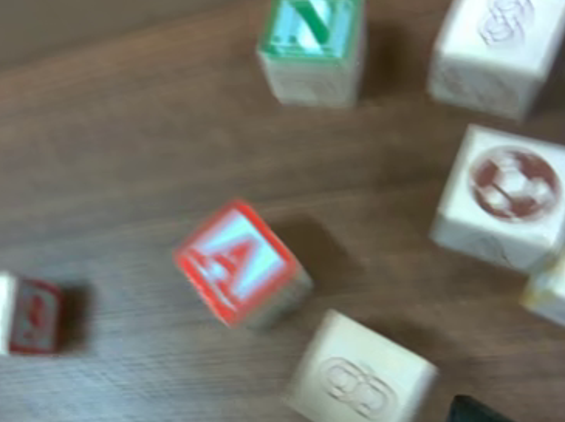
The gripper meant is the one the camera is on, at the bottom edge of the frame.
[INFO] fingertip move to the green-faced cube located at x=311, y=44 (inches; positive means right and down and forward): +1, -2, +4
